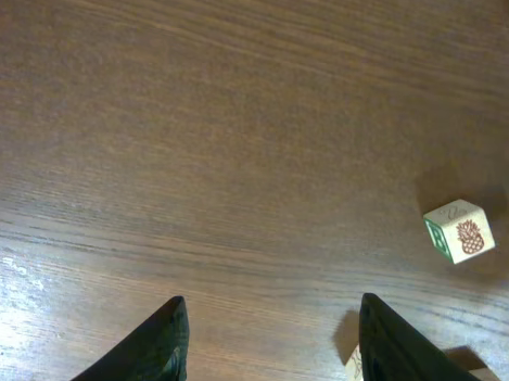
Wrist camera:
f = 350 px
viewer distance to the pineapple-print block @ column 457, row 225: 23.6 centimeters
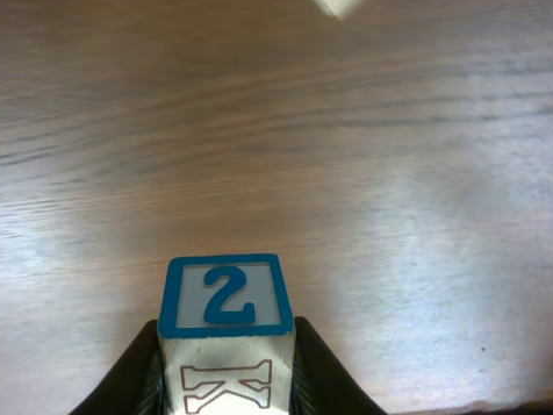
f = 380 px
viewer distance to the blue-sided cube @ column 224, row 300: 8.8 centimeters
